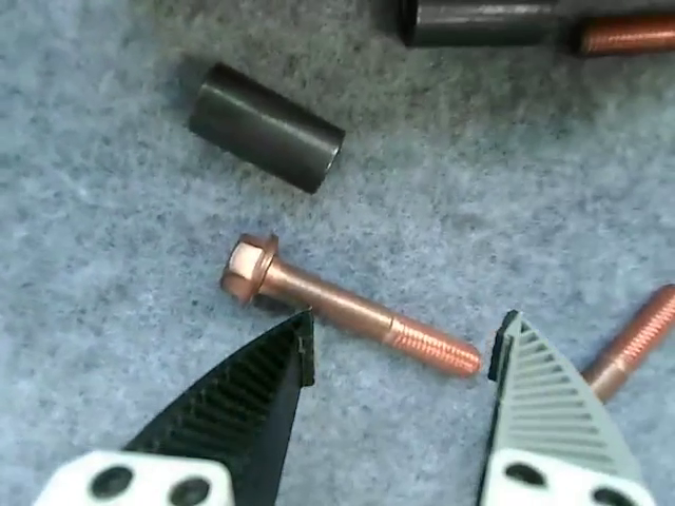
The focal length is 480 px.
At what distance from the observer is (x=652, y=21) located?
4.68 inches

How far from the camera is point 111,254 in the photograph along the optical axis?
0.12 m

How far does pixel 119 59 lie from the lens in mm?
117

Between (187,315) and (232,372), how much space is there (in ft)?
0.11

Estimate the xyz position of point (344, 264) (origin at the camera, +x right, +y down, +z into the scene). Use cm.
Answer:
(0.2, 0.3, 13.0)

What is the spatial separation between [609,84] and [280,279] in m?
0.10

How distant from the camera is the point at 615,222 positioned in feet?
0.44

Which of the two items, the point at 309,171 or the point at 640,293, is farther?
the point at 640,293

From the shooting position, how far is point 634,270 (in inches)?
5.38

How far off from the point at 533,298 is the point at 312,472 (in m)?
0.08

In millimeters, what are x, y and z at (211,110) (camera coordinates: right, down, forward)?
(-29, -32, 109)

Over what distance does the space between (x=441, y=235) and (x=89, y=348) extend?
0.10 meters

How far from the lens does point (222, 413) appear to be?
0.299ft

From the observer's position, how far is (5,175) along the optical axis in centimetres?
12.0

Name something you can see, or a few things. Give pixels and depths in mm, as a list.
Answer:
- copper bolt (348, 309): 124 mm
- loose black sleeve (267, 128): 109 mm

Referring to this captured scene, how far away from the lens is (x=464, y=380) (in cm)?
13.8

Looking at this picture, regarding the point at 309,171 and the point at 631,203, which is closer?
the point at 309,171
